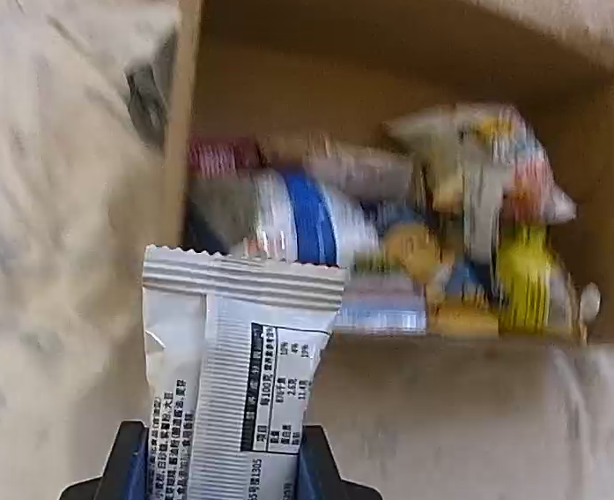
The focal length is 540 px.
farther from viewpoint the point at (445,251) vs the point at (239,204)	The point at (445,251)
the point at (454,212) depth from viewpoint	287 mm
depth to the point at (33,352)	239 mm
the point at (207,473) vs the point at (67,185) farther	The point at (67,185)
